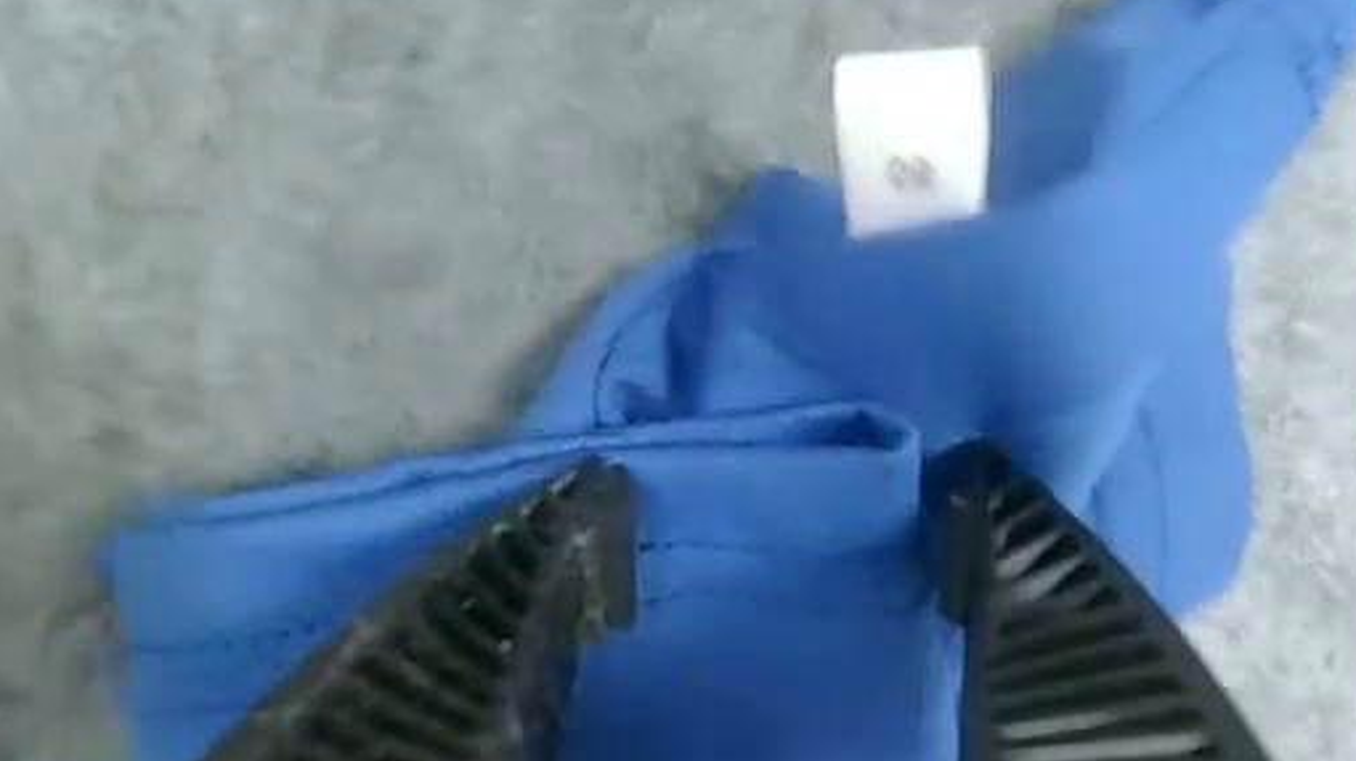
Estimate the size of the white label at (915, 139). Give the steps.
Real size ≈ 1.9 cm
Opposite edges: (909, 52), (921, 224)
Apparent size = sqrt((921 - 909)^2 + (224 - 52)^2) = 172 px
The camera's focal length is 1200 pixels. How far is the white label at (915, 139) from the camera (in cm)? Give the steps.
Depth = focal length * real size / apparent size = 1200 * 1.9 / 172 = 13.3 cm
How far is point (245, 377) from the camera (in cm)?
13.5
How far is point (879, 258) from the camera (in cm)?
13.2
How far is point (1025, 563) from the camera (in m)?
0.11
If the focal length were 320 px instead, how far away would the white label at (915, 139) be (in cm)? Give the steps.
Depth = focal length * real size / apparent size = 320 * 1.9 / 172 = 3.5 cm
